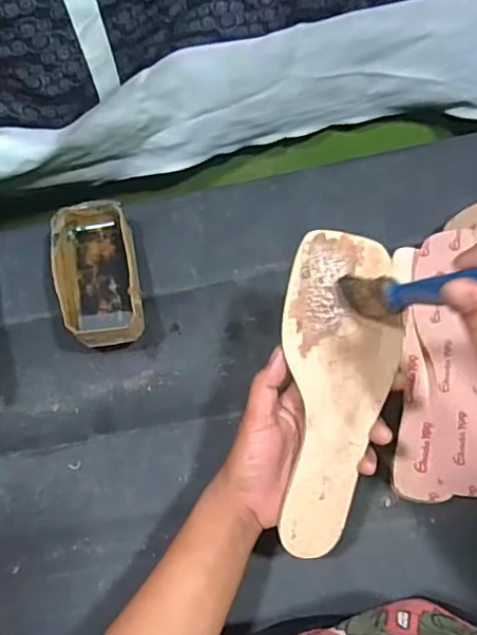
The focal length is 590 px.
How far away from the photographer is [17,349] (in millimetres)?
623

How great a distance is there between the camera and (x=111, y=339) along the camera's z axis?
1.854 feet

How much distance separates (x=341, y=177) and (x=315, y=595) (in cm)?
40.7

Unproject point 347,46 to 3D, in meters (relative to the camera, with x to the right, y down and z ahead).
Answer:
(0.129, -0.326, 0.818)

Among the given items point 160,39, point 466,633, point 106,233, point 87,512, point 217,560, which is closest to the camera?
point 466,633

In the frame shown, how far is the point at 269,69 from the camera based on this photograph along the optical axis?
796mm

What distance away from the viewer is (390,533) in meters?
0.56

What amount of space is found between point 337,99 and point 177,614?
74.4 centimetres

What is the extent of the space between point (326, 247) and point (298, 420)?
13.2 centimetres

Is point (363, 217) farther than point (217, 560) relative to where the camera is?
Yes

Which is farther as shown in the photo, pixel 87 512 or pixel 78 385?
pixel 78 385

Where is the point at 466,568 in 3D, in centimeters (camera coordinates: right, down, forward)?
(21.0, 23.3, 54.3)

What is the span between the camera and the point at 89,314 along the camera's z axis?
0.59 meters

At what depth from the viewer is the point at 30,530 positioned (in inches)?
21.74

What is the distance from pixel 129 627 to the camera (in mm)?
392

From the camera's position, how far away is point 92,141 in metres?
0.78

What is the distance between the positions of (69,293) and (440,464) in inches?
15.26

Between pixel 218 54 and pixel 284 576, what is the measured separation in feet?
1.95

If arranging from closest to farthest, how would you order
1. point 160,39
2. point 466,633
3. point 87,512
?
point 466,633 → point 87,512 → point 160,39

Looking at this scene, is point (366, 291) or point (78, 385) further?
point (78, 385)

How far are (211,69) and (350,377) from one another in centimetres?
49.0

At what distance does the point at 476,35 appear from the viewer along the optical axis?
841 mm

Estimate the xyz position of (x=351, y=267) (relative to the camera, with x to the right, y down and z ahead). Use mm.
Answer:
(79, -32, 446)
